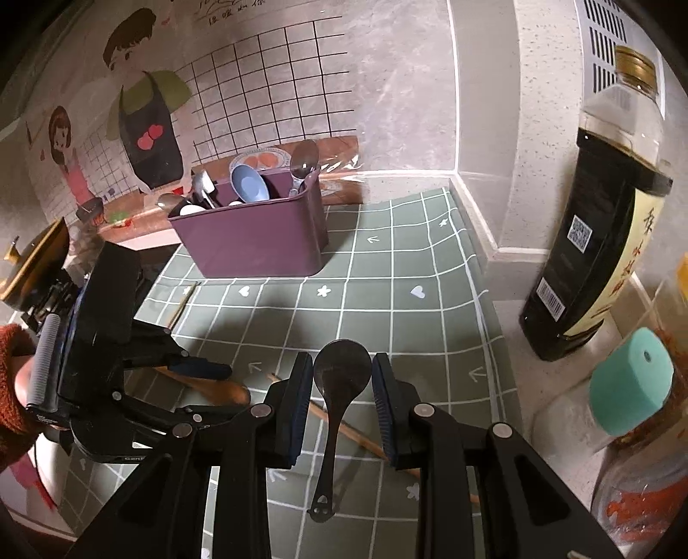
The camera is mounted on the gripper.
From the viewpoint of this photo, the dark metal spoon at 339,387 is 116 mm away.
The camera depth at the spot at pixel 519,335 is 215 mm.
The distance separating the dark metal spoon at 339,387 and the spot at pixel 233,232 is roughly 225 mm.
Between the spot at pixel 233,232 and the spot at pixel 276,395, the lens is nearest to the spot at pixel 276,395.
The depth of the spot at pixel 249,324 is 271 mm.
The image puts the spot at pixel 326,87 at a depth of 289 mm.
